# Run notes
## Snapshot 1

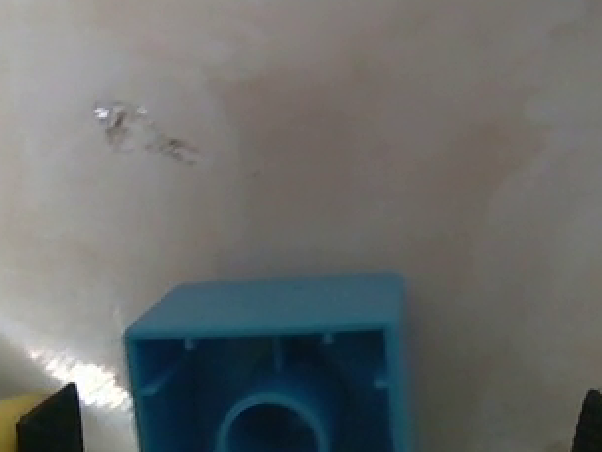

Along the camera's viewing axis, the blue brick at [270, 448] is eleven centimetres out.
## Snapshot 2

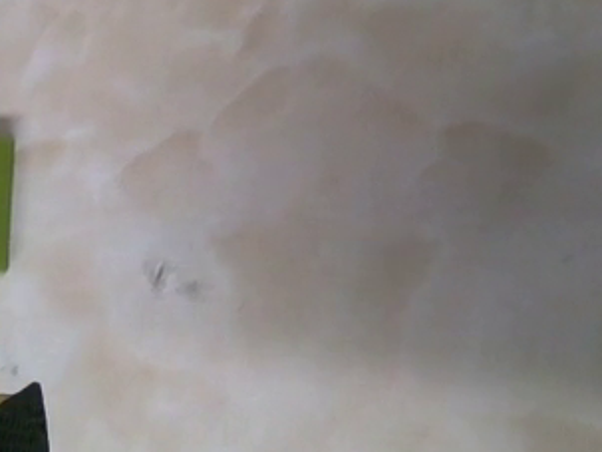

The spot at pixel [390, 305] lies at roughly fourteen centimetres from the camera.
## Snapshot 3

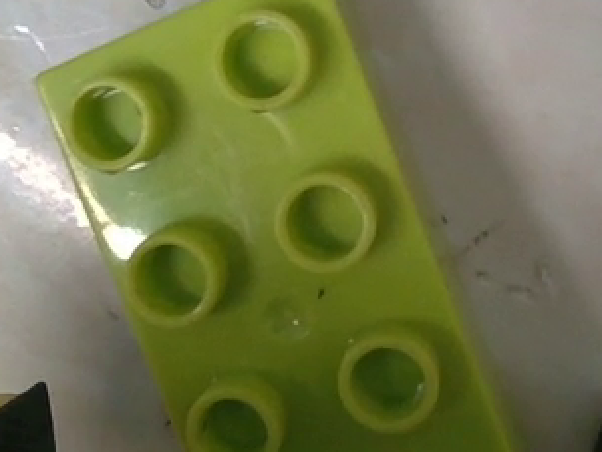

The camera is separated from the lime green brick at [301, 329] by eight centimetres.
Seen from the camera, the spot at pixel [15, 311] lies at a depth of ten centimetres.
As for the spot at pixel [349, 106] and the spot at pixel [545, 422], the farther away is the spot at pixel [545, 422].
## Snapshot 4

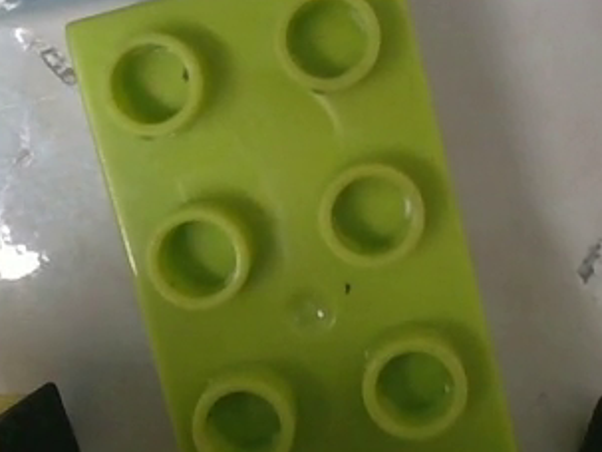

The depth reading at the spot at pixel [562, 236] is nine centimetres.
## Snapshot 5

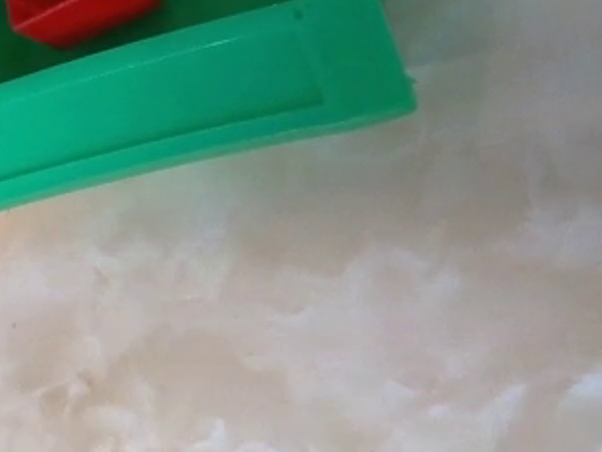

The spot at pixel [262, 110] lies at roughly fifteen centimetres from the camera.
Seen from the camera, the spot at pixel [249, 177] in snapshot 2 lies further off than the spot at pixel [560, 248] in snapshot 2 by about three centimetres.
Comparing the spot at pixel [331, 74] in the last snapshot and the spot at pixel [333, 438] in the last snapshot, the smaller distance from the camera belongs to the spot at pixel [331, 74] in the last snapshot.
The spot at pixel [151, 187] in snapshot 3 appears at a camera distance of eight centimetres.
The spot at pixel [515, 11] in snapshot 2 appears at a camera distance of thirteen centimetres.
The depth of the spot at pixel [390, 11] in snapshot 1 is ten centimetres.
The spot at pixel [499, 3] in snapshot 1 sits ten centimetres from the camera.
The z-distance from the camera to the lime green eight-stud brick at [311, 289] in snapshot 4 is eight centimetres.
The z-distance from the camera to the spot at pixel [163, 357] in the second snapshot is sixteen centimetres.
